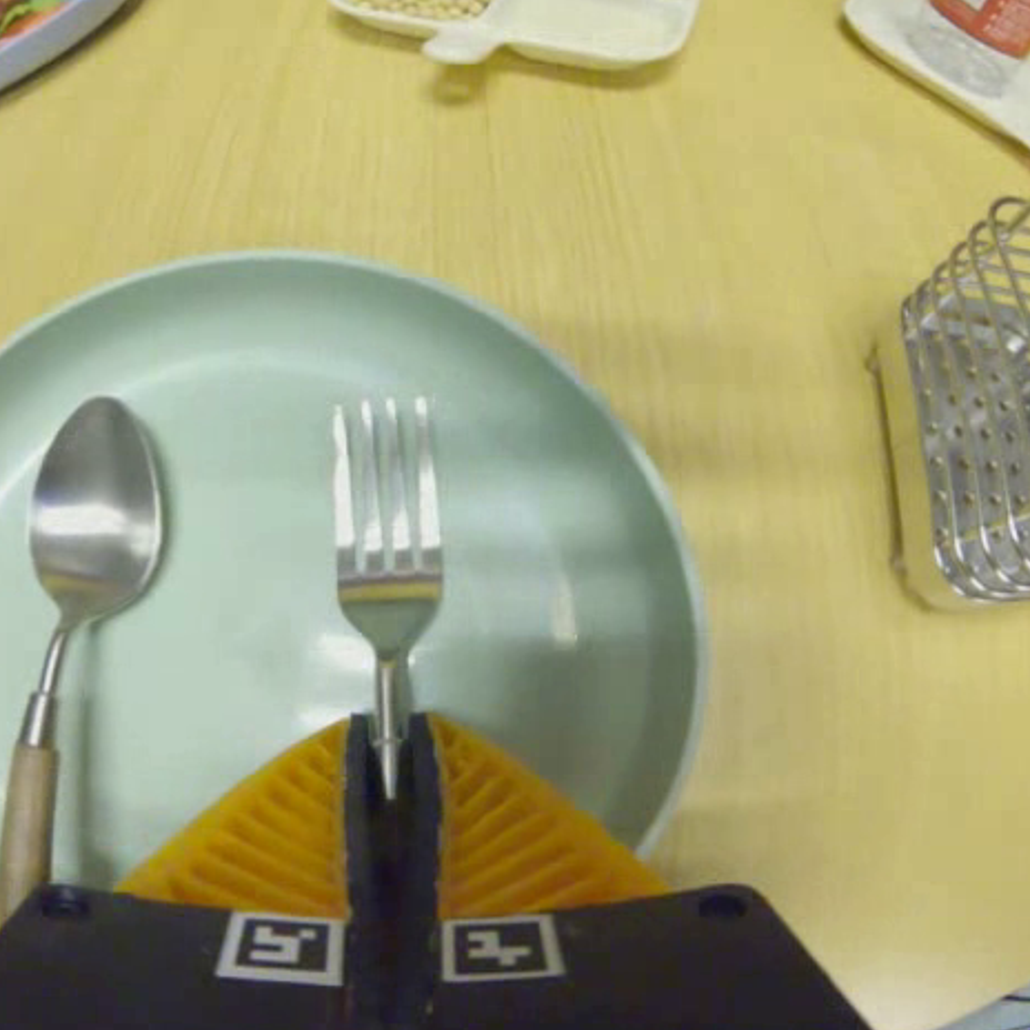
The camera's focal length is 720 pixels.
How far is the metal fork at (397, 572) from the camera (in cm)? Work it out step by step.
True span ≈ 2.4 cm
Endpoints: (335, 575), (442, 571)
Apparent span = √((442 − 335)² + (575 − 571)²) = 107 px
Distance = focal length × true span / apparent span = 720 × 2.4 / 107 = 16.1 cm
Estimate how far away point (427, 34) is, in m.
0.245
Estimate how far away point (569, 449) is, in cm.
15.9
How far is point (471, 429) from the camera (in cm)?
17.0
